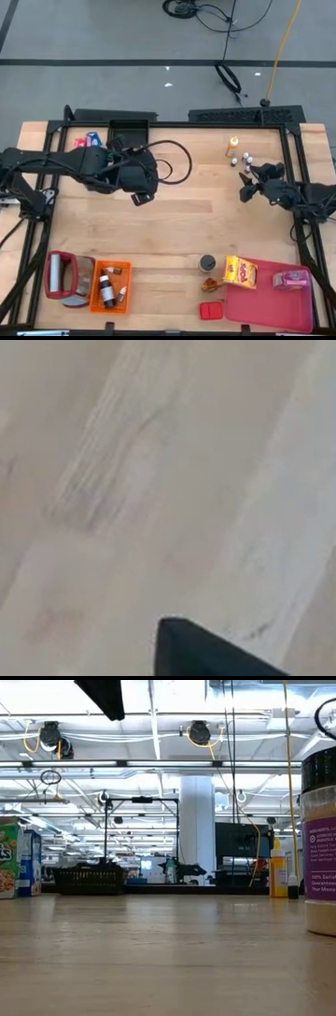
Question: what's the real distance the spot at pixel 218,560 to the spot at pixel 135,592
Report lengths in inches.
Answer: 1.7 in

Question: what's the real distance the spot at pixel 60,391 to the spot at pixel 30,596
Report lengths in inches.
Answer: 4.6 in

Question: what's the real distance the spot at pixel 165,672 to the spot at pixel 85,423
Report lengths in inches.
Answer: 12.5 in

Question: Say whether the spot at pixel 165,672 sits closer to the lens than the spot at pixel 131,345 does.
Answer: yes

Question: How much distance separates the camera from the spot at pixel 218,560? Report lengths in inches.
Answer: 15.0 in

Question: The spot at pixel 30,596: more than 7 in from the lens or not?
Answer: yes

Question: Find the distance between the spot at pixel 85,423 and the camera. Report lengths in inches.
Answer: 16.2 in

